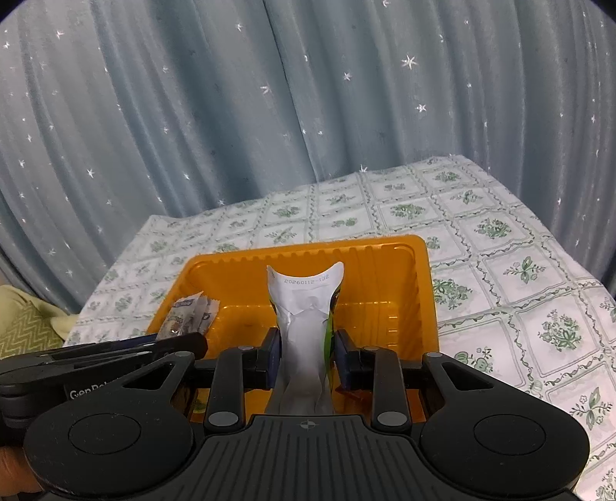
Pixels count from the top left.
Need depth of pixel [377, 221] from the camera. (Unit: centimeters)
Roughly 41.1 centimeters

I'd like to know the distance between pixel [160, 156] and pixel [76, 218]. (Unit: centimeters)
Roughly 36.1 centimeters

Give the depth of the starred curtain near [308, 116] relative to the camera. (Unit: centimeters)
Roughly 52.6 centimeters

For pixel [76, 218] and pixel [184, 108], whose distance to the camera is larger?
Pixel [76, 218]

